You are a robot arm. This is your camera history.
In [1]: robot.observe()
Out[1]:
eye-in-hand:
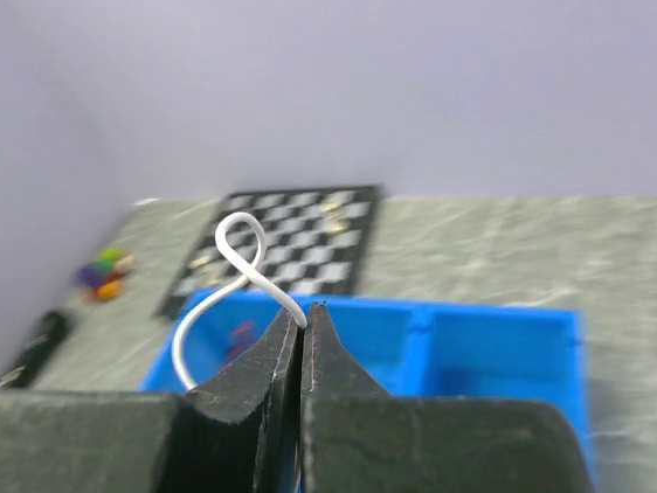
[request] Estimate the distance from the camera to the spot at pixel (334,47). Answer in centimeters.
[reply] 67.6
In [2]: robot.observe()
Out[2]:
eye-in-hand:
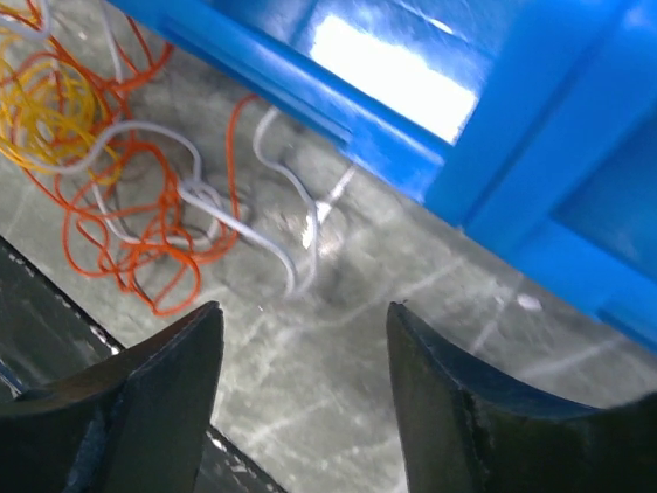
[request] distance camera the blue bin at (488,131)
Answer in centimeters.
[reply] 8.9
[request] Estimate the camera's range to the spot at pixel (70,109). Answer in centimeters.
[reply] 22.2
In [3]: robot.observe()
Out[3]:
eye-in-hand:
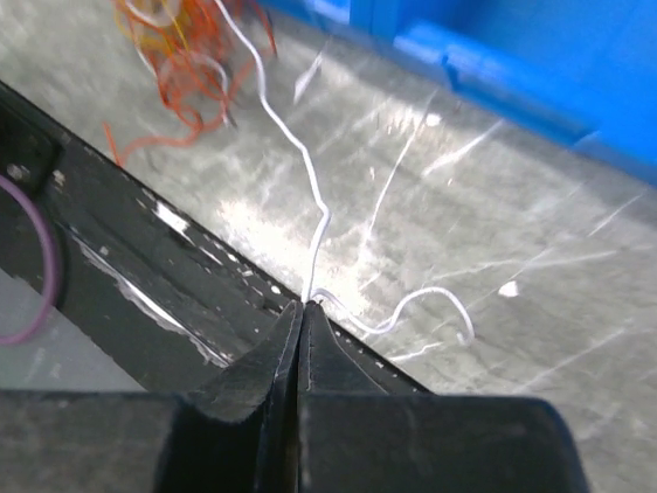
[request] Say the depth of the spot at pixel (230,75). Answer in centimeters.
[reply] 31.3
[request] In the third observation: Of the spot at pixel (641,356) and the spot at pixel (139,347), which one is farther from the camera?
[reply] spot at pixel (139,347)
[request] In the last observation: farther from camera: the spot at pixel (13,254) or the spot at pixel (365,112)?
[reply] spot at pixel (13,254)
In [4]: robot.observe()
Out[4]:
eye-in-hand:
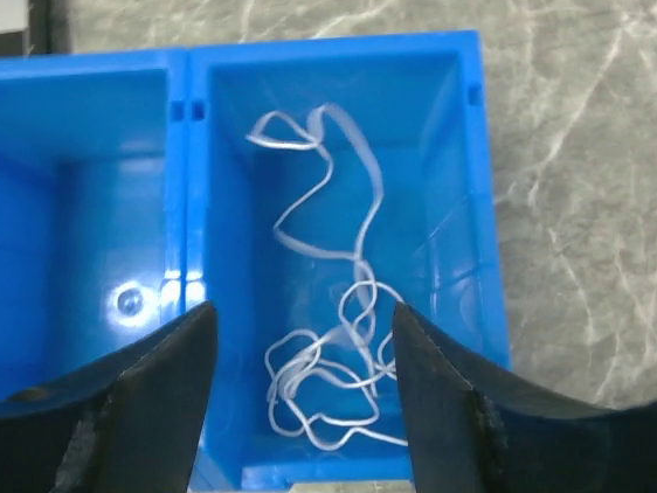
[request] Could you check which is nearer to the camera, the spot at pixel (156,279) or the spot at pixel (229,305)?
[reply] spot at pixel (229,305)
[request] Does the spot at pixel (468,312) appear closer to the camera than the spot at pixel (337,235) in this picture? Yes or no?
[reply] Yes
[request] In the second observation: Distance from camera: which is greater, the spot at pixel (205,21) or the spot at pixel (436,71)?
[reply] spot at pixel (436,71)
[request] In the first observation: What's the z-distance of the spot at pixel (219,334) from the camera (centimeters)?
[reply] 63.3
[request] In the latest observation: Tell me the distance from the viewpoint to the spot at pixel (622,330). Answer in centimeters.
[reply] 31.7
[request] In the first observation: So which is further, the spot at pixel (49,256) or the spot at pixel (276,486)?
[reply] spot at pixel (49,256)
